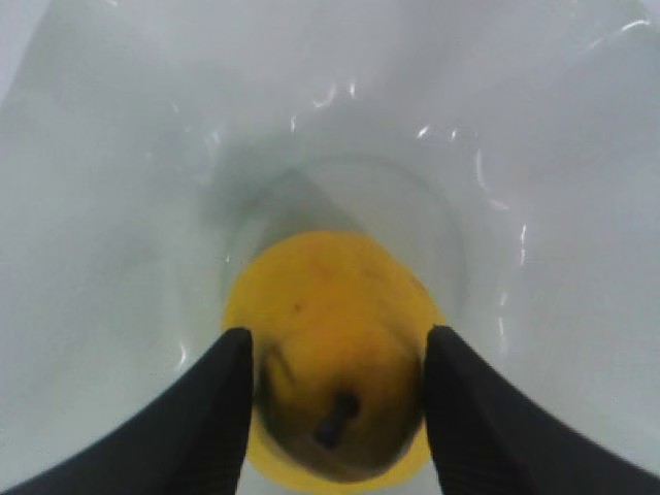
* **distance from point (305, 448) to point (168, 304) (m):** 0.09
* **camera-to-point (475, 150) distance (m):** 0.18
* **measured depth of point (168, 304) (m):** 0.17
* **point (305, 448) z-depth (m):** 0.10
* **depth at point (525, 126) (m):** 0.17
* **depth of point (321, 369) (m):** 0.10
